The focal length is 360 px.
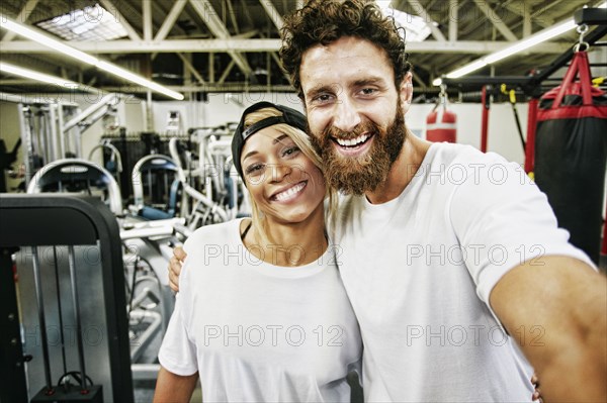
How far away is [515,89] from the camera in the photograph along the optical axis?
3463mm

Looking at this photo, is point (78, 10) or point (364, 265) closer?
point (364, 265)

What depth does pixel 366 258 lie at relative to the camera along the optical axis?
1034 mm

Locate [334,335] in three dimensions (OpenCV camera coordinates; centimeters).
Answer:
(9, 40, 108)

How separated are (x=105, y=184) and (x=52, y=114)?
1.77 metres

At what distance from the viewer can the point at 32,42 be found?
20.8 feet

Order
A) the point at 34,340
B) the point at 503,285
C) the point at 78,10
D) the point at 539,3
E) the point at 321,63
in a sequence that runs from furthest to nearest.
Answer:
the point at 78,10, the point at 539,3, the point at 34,340, the point at 321,63, the point at 503,285

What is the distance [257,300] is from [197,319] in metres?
0.20

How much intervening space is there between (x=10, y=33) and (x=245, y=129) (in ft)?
24.7

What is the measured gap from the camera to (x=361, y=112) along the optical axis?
1.01 meters

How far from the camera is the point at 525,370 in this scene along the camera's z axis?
1.03 meters

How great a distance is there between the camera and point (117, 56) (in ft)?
34.8

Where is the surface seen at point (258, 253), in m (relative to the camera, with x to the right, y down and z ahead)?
(-0.15, 0.17, 1.18)

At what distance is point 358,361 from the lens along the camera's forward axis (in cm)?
116

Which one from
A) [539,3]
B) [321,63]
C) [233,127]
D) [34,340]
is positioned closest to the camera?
[321,63]

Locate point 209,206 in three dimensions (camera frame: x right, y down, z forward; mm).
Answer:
(-1205, 65, 4695)

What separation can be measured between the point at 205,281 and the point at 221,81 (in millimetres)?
10455

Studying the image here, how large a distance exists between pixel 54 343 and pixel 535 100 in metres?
3.58

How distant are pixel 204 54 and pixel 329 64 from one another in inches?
448

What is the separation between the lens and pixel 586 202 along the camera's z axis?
73.5 inches

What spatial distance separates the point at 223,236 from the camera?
48.3 inches

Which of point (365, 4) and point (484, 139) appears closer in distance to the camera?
point (365, 4)

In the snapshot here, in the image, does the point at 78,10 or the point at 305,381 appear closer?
the point at 305,381
